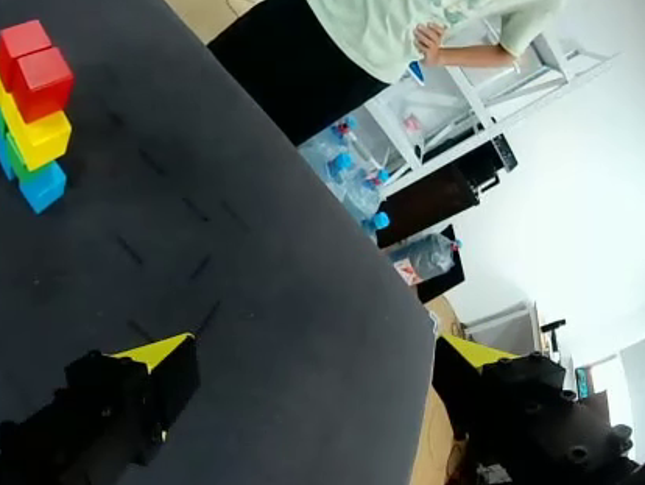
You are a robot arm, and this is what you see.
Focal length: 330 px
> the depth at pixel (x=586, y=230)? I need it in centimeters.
Maybe 168.9 cm.
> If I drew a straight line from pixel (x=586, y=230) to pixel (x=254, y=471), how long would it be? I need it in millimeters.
Roughly 2349 mm.
